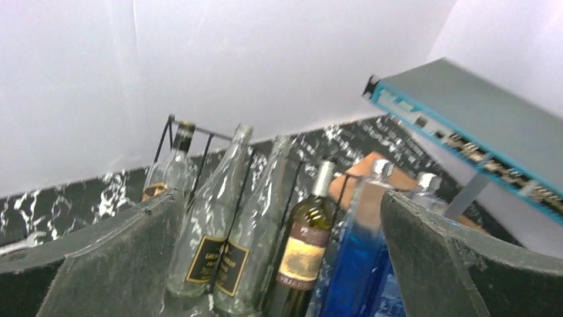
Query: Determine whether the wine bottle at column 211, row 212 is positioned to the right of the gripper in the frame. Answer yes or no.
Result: no
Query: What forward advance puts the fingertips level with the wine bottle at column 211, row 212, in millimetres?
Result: The wine bottle at column 211, row 212 is 195 mm ahead.
